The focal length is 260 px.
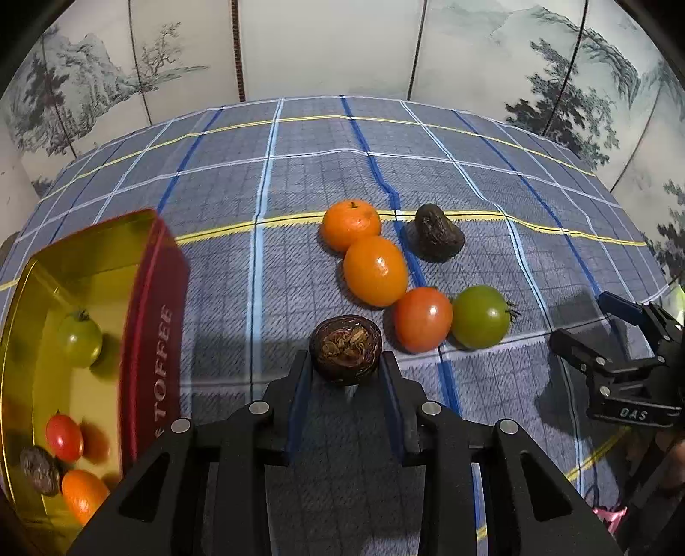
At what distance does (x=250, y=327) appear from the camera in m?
0.14

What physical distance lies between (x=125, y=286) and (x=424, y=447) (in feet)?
0.68

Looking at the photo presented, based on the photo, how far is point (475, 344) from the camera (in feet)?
0.41

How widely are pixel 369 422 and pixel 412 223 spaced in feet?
0.47

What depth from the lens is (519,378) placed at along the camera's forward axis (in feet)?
0.42

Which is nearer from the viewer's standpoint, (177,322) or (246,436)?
(246,436)

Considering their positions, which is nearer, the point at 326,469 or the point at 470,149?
the point at 326,469

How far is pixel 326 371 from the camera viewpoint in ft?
0.37

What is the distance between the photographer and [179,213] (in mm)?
188

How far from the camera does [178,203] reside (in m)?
0.20

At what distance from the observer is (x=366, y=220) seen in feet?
0.50

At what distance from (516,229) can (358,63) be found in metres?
0.67

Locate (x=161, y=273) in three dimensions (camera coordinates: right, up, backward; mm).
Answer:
(-98, 9, -117)

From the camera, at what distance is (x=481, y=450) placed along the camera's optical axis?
60 mm

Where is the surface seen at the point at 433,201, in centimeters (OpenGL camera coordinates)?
(7.8, 7.5, -20.7)

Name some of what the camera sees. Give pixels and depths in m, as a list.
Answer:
- toffee tin [156, 325]: 0.106 m
- plaid cloth [266, 265]: 0.163 m
- green tomato [480, 317]: 0.118 m
- dark wrinkled fruit [346, 349]: 0.113 m
- red tomato [423, 319]: 0.118 m

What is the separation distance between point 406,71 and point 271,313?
0.79m
